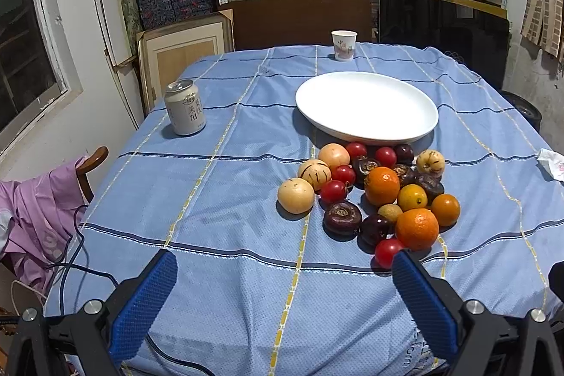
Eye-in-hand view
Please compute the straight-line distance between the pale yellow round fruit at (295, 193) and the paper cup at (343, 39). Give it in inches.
21.7

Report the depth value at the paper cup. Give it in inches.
25.1

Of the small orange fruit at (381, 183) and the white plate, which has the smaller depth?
small orange fruit

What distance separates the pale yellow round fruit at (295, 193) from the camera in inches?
11.5

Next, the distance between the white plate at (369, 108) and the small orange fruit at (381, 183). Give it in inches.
9.2

